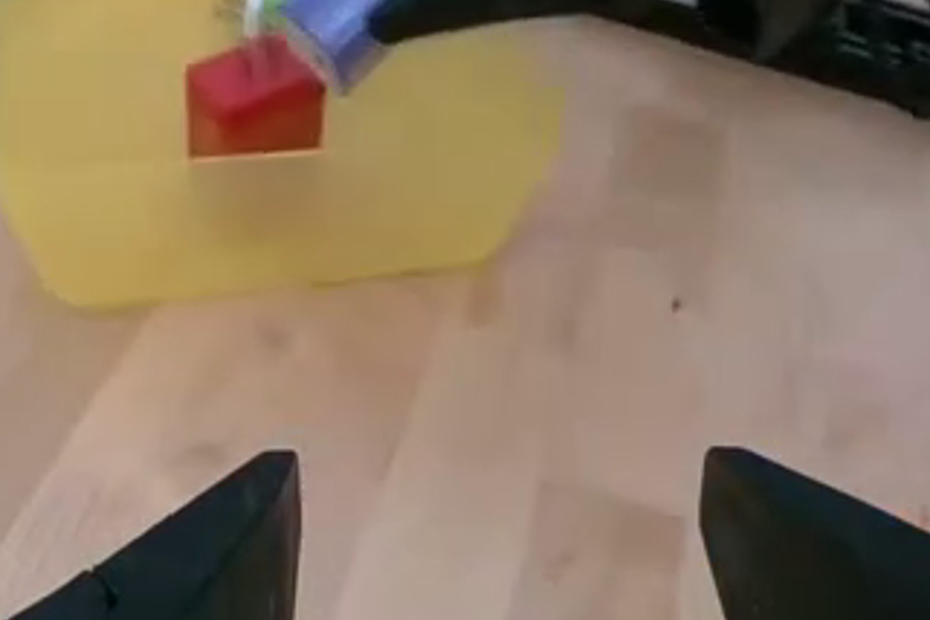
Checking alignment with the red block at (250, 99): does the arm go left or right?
Left
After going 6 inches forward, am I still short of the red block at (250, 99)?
Yes
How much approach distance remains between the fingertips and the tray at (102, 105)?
Roughly 28.9 centimetres
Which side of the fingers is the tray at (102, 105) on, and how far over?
Left: 13.6 centimetres
